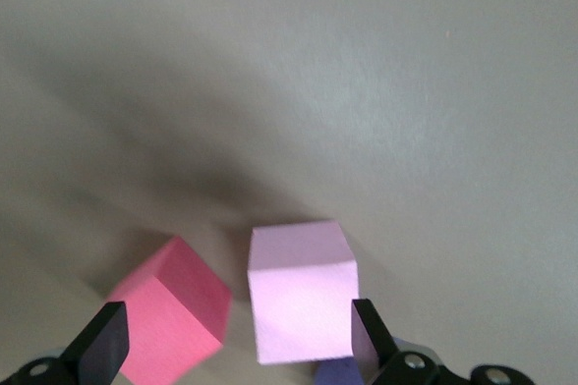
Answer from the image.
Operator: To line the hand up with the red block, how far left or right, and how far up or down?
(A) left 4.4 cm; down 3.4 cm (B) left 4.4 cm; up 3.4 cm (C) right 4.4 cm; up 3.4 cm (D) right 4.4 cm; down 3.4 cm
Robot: A
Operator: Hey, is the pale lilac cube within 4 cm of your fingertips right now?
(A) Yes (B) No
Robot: B
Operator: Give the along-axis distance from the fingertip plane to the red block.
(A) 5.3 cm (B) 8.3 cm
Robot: A
